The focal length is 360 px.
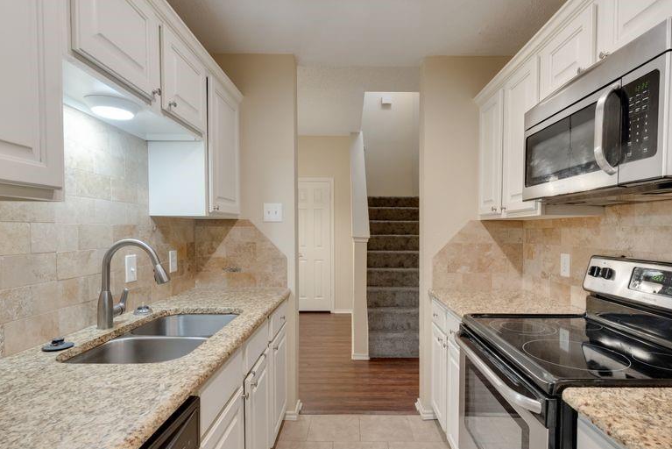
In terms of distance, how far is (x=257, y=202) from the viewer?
2.53 meters

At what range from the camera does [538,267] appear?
225cm

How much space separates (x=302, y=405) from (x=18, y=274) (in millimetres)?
2031

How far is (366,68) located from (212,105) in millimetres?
1478

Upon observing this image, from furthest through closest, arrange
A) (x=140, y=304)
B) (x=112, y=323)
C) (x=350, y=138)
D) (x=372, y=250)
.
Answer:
(x=350, y=138) → (x=372, y=250) → (x=140, y=304) → (x=112, y=323)

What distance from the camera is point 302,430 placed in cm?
236

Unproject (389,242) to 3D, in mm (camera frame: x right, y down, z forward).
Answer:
(668, 223, 4472)

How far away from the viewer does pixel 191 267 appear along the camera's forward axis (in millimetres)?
2489

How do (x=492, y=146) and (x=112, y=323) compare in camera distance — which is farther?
(x=492, y=146)

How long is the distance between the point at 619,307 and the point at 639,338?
172 mm

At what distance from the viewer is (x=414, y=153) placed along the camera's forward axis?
5874 millimetres

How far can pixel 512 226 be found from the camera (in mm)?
2461

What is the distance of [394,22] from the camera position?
6.85 feet

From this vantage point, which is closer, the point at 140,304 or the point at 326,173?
the point at 140,304

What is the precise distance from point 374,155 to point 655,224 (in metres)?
4.75

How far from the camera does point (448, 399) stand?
2019mm

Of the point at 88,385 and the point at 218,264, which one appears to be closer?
the point at 88,385

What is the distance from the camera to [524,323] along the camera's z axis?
155 cm

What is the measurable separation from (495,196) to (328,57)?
146 centimetres

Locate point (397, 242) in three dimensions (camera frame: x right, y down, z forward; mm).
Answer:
(765, 223, 4469)

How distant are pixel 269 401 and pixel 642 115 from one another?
1.99 m

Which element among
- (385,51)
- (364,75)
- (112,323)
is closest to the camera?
(112,323)

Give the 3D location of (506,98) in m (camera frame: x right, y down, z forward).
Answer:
(0.97, -0.71, 2.03)
